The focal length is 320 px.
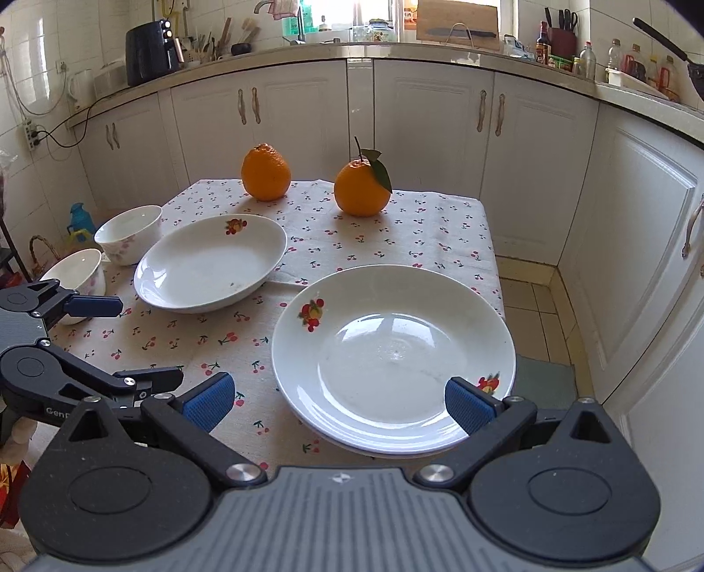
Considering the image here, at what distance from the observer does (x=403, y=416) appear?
217 millimetres

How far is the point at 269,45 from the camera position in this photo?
4.001ft

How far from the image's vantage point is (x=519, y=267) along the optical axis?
1153 millimetres

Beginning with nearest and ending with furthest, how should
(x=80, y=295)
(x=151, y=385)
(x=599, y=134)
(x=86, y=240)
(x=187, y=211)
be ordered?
(x=151, y=385) < (x=80, y=295) < (x=187, y=211) < (x=599, y=134) < (x=86, y=240)

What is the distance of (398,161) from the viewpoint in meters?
1.04

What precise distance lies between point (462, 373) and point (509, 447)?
179 mm

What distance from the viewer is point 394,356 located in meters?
0.26

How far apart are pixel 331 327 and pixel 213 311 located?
12.6 cm

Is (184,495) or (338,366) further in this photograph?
(338,366)

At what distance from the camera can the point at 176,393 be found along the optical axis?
9.49 inches

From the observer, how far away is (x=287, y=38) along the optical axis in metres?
1.15

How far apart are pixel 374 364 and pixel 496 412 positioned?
0.17m

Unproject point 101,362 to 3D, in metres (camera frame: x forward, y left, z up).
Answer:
(0.265, 0.243, -0.061)

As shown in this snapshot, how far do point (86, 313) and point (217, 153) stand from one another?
3.881ft

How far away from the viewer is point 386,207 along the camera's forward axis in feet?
1.57

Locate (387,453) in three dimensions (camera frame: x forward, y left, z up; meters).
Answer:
(0.166, -0.026, -0.083)

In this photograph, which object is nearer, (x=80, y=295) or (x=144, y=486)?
(x=144, y=486)

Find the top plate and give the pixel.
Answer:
(396,348)
